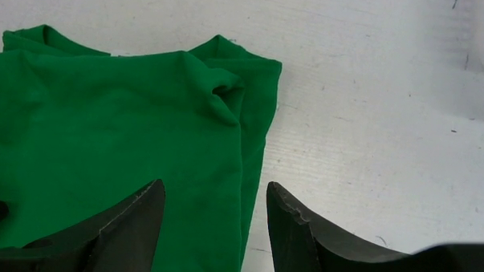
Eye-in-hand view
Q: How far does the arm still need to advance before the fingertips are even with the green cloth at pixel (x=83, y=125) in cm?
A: The gripper's remaining advance to be level with the green cloth is 10.2 centimeters.
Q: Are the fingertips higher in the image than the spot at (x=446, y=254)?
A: Yes.
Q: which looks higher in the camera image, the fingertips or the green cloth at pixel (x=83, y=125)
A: In the camera image, the green cloth at pixel (x=83, y=125) appears higher than the fingertips.
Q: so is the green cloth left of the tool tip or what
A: Yes.
